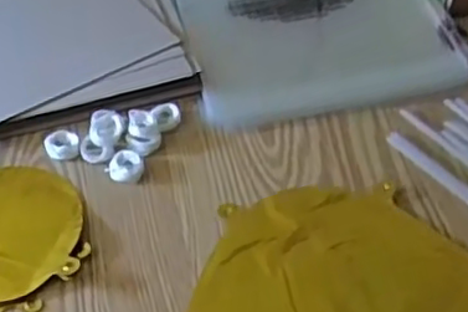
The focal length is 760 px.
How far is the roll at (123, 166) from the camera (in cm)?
55.2
